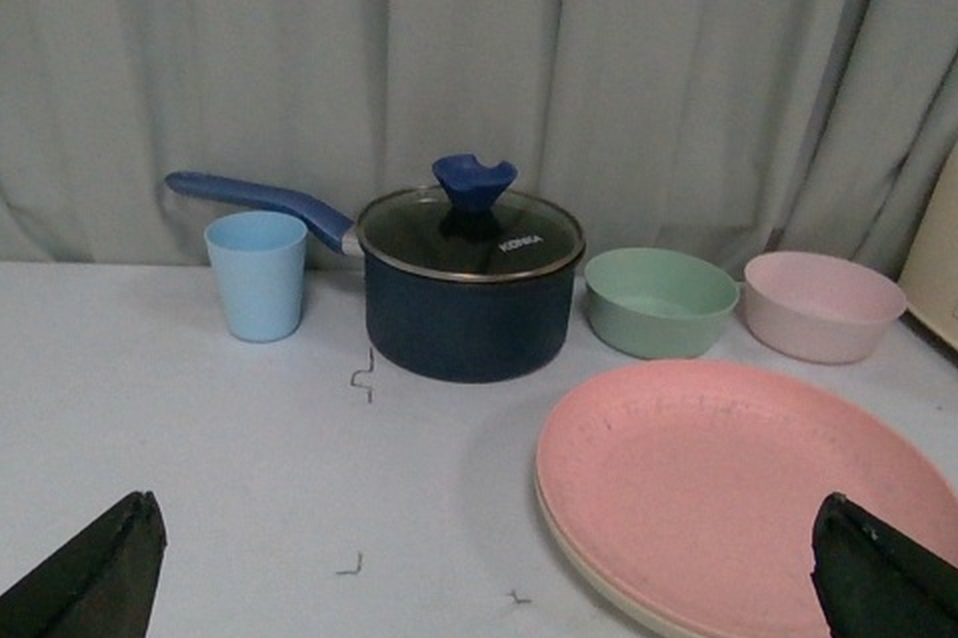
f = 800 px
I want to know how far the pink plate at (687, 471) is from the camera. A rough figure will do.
Approximately 488 mm.

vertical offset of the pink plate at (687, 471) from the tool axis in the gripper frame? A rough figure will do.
249 mm down.

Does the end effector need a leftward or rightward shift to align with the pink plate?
Right.

